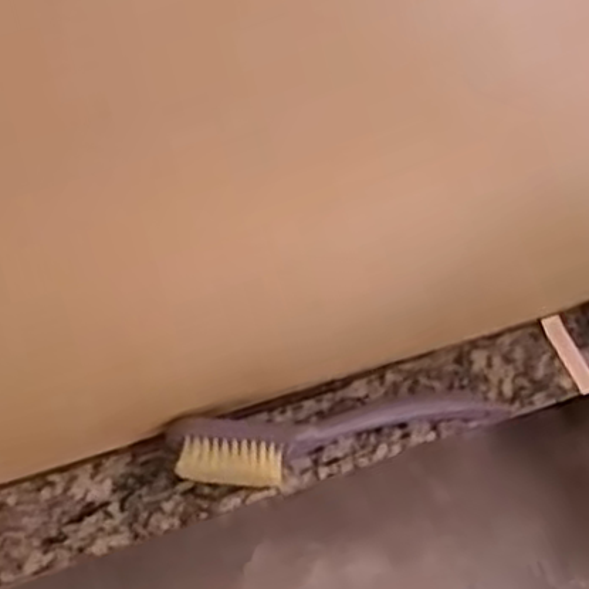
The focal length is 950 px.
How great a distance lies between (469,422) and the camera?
65.4 centimetres

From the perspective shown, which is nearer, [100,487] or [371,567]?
[100,487]

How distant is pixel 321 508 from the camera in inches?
28.57

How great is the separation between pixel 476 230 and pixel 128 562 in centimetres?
35.7

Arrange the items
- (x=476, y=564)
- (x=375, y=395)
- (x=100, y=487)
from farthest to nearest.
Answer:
(x=476, y=564) > (x=375, y=395) > (x=100, y=487)

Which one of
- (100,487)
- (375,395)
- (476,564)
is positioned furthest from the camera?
(476,564)

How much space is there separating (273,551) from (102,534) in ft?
0.504

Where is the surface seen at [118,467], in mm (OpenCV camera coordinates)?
(-113, 111, 603)

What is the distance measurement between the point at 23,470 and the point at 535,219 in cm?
39.9

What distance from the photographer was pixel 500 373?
679 millimetres

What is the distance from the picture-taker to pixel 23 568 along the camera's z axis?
1.856ft

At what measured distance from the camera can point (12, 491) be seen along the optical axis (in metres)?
0.588

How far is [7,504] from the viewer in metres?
0.581

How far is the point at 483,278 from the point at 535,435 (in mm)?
155

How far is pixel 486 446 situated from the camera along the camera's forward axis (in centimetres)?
77.9

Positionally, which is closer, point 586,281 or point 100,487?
point 100,487

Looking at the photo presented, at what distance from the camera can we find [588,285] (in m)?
0.697

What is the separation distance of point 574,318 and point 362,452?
19.3cm

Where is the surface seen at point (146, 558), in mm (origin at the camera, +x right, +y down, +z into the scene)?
(-111, 198, 709)

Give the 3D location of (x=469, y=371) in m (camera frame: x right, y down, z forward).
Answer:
(0.120, 0.053, 0.676)

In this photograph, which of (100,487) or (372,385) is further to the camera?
(372,385)

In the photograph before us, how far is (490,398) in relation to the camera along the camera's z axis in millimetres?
665

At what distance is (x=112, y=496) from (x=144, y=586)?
0.137 metres
